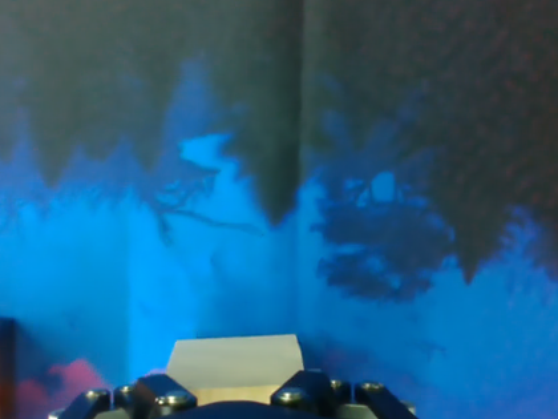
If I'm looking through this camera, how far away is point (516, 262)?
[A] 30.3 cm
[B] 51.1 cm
A
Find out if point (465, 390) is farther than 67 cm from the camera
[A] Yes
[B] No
B
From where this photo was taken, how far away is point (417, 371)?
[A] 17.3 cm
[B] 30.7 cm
B
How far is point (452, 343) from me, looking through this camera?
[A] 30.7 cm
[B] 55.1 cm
A
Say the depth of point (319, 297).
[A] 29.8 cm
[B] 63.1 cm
A
